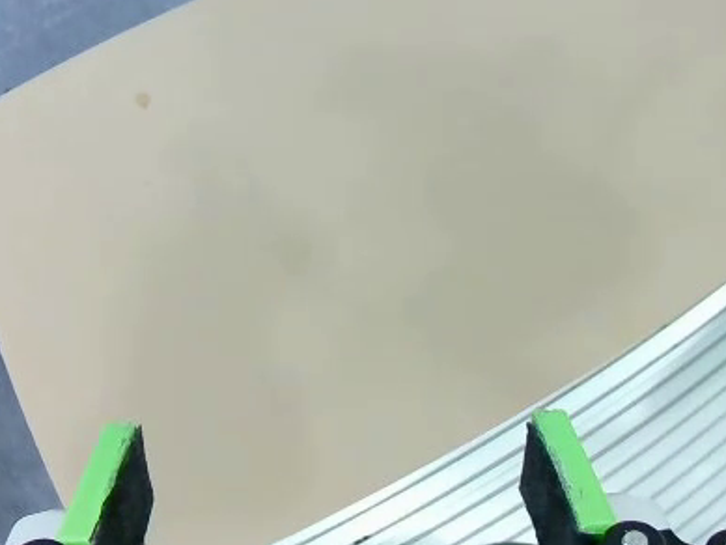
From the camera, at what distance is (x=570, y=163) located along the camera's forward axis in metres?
0.73

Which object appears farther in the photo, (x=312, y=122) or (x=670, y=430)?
(x=670, y=430)

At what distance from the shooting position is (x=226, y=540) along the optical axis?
2.046 feet

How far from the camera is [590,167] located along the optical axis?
732 mm

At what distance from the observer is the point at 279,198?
2.333ft

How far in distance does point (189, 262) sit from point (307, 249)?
0.12 m

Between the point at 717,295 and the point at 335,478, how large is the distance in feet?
1.89

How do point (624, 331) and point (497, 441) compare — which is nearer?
point (624, 331)

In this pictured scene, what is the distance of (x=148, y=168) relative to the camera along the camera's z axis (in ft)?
2.35

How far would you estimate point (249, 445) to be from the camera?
64.8 cm

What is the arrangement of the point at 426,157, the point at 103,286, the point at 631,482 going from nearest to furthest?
the point at 103,286, the point at 426,157, the point at 631,482

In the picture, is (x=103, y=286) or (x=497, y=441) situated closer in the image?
(x=103, y=286)

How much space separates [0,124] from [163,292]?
1.002ft

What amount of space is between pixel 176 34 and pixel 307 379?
17.14 inches

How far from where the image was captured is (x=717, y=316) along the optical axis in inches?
32.97

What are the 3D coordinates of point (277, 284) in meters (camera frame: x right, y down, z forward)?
(-0.087, 0.013, 0.689)

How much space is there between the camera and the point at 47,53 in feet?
5.67

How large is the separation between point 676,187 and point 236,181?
50.2 centimetres

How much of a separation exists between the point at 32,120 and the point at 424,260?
0.48 meters

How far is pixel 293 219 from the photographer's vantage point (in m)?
0.71

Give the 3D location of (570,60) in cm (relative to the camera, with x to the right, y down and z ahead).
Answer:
(25.1, -25.3, 76.5)

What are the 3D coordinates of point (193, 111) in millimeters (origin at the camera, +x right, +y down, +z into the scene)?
(-191, -181, 733)

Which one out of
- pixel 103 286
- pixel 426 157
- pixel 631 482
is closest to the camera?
pixel 103 286
